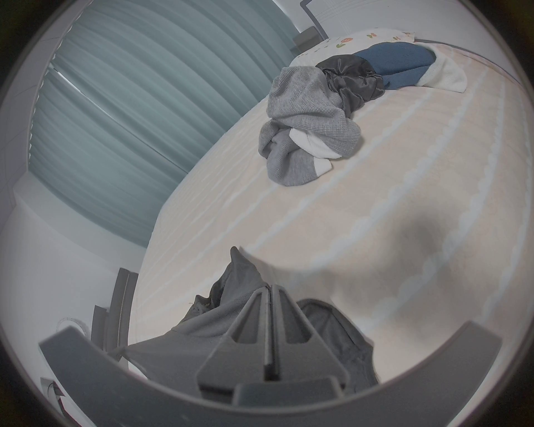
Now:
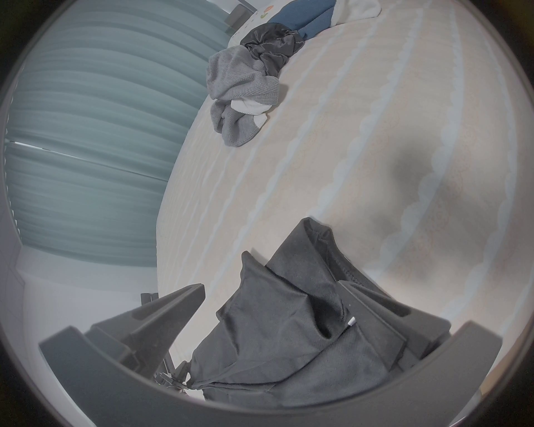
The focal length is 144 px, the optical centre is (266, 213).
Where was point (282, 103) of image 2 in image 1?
[353, 158]
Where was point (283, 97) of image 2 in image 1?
[356, 151]
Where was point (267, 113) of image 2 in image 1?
[332, 161]
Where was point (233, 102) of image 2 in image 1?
[294, 130]
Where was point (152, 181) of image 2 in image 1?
[171, 167]
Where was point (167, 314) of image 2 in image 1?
on the gripper
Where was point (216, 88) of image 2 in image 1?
[279, 107]
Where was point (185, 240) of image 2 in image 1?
[184, 253]
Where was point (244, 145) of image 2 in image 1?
[291, 187]
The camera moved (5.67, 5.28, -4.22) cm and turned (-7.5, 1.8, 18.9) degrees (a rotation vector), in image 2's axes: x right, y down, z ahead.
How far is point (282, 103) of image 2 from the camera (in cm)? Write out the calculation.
Same point in image 1: (353, 158)
Lens distortion: too large to triangulate
Estimated depth ≈ 21.1 cm
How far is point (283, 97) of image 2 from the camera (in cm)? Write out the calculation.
Same point in image 1: (356, 151)
Lens distortion: too large to triangulate
Estimated depth ≈ 21.1 cm
